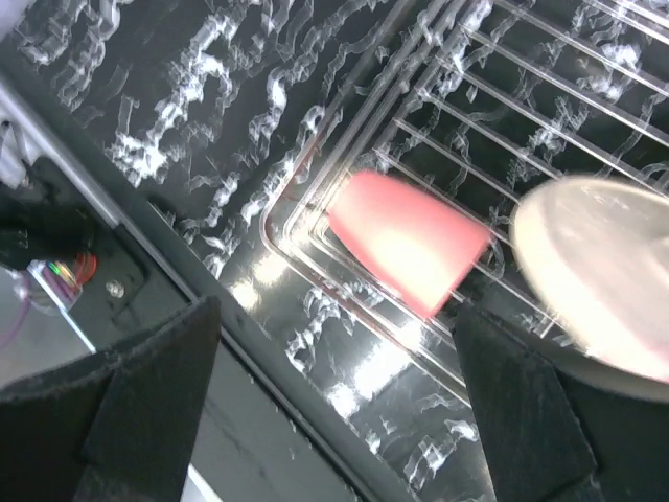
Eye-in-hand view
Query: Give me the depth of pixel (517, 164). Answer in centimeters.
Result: Roughly 34.4 centimeters
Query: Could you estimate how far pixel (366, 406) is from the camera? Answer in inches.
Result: Roughly 15.0 inches
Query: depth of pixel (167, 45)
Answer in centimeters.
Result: Roughly 43.0 centimeters
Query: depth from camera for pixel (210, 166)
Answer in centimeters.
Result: Roughly 41.8 centimeters
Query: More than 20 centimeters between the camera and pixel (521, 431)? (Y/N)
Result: N
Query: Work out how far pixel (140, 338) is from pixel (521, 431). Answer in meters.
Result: Roughly 0.096 meters
